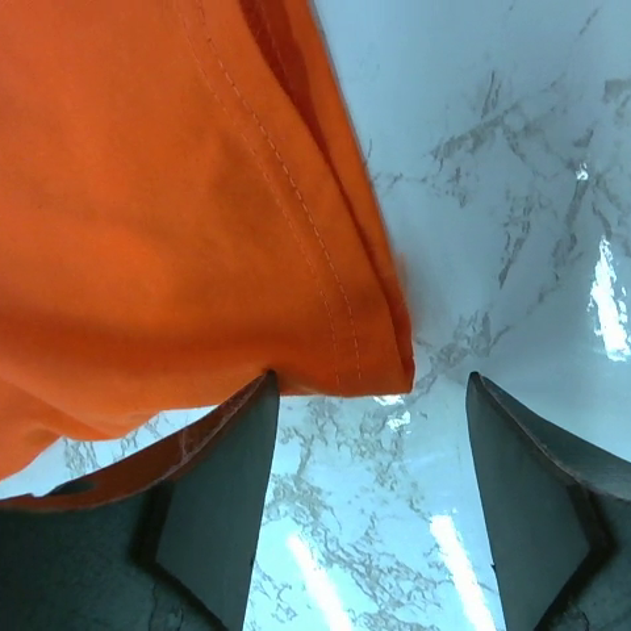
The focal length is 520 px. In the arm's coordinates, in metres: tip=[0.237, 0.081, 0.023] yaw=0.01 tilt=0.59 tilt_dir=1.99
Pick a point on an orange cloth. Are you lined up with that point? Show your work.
Orange cloth: at (174, 235)
Where the gripper would land: (375, 380)
Gap right in the image ≈ -0.064 m
Gap up in the image ≈ 0.041 m
Image right, in the arm's axes = (cos(yaw), sin(yaw)) = (cos(0.01), sin(0.01)) = (1.000, 0.010)
Image up, in the arm's axes = (-sin(yaw), cos(yaw)) = (-0.010, 1.000)
Move = gap right × image right + gap up × image up = -0.064 × (1.000, 0.010) + 0.041 × (-0.010, 1.000) = (-0.064, 0.040) m
New position = tip + move = (0.237, 0.081) + (-0.064, 0.040) = (0.173, 0.121) m
Distance to move = √((-0.064)² + 0.040²) = 0.075 m
Lined up (within 0.02 m)? 0.075 ≥ 0.02, so no
